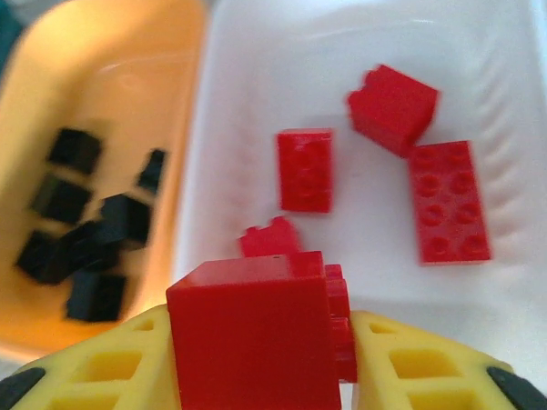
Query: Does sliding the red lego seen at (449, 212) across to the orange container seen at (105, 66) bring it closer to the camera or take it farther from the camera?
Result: farther
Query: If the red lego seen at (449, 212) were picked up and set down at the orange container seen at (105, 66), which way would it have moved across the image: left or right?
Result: left
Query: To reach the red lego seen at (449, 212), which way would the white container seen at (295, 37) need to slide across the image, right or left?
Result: right
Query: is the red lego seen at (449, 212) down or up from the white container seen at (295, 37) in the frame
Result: down
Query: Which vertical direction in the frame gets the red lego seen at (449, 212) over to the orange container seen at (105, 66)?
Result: up
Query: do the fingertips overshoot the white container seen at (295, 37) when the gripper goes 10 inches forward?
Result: yes
